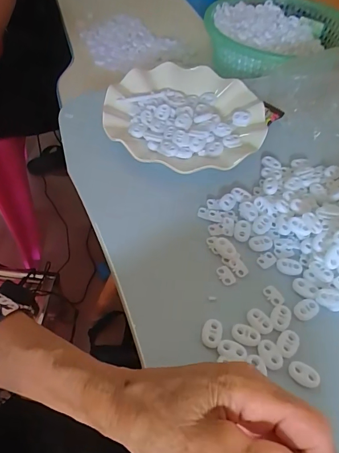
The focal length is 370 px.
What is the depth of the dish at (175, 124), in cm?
42.1
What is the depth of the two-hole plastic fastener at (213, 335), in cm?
28.4
